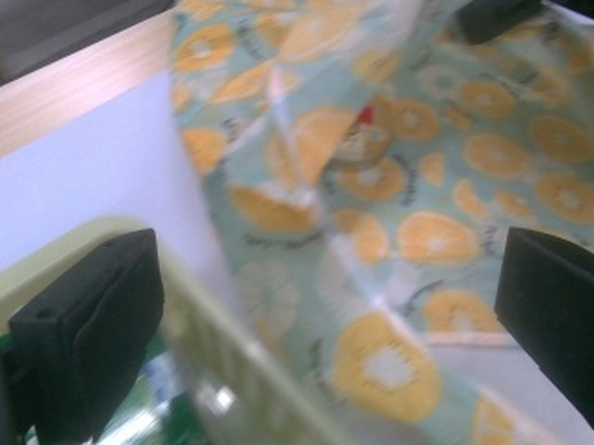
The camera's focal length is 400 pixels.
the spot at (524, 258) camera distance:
8.6 cm
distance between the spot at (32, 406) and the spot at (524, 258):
9.4 cm
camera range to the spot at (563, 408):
21.2 cm
